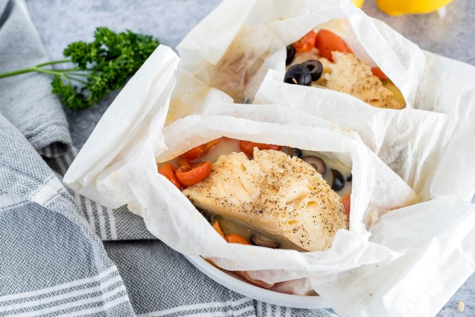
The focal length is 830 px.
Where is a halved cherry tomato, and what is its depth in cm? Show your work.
Position in the image: (260, 146)
Endpoints: (239, 146), (281, 147)
Size in the image = √((281 − 239)² + (147 − 146)²) = 42 px
True size ≈ 3.0 cm
Distance from the camera = focal length × true size ÷ size in the image = 830 × 3.0 ÷ 42 = 59.3 cm
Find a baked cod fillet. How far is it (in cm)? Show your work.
Position in the image: (273, 197)
Endpoints: (206, 177), (347, 221)
Size in the image = √((347 − 206)² + (221 − 177)²) = 148 px
True size ≈ 9.6 cm
Distance from the camera = focal length × true size ÷ size in the image = 830 × 9.6 ÷ 148 = 53.8 cm
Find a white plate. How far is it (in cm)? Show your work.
Position in the image: (256, 289)
Endpoints: (186, 256), (328, 307)
Size in the image = √((328 − 186)² + (307 − 256)²) = 151 px
True size ≈ 9.9 cm
Distance from the camera = focal length × true size ÷ size in the image = 830 × 9.9 ÷ 151 = 54.4 cm
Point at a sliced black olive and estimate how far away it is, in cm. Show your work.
Position in the image: (264, 241)
Endpoints: (250, 237), (279, 246)
Size in the image = √((279 − 250)² + (246 − 237)²) = 30 px
True size ≈ 2.0 cm
Distance from the camera = focal length × true size ÷ size in the image = 830 × 2.0 ÷ 30 = 55.3 cm
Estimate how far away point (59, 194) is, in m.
0.577
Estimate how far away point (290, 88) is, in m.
0.565
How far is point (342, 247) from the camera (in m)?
0.491
